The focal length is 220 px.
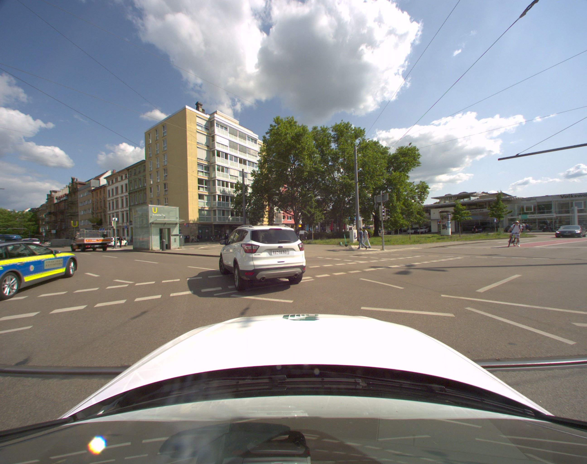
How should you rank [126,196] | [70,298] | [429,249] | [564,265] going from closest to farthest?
[70,298] → [564,265] → [429,249] → [126,196]

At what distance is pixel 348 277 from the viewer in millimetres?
6736

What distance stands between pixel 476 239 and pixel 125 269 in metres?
30.8

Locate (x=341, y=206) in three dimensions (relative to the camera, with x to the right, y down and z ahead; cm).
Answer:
(798, -437, 3967)

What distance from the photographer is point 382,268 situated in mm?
8152

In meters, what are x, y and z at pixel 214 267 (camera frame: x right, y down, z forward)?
(-3.67, 1.58, 9.72)

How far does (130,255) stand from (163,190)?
29244 mm

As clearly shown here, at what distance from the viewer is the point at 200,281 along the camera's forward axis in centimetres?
679

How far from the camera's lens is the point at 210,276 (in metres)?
7.47

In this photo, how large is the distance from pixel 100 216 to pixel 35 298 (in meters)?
74.3

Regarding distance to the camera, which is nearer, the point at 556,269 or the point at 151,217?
the point at 556,269

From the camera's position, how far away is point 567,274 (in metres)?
6.32

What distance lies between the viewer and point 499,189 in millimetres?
33373

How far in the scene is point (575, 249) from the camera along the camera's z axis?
489 inches

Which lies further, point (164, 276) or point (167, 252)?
point (167, 252)

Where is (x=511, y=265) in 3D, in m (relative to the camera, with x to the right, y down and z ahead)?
(7.88, 1.27, 8.07)

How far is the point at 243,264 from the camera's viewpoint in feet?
16.8

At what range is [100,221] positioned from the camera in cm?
6028

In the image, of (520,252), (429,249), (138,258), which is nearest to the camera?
(520,252)

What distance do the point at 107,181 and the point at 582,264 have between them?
79.3 metres

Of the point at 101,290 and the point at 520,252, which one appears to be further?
the point at 520,252

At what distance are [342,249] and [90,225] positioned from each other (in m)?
76.1

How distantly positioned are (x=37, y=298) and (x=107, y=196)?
2714 inches
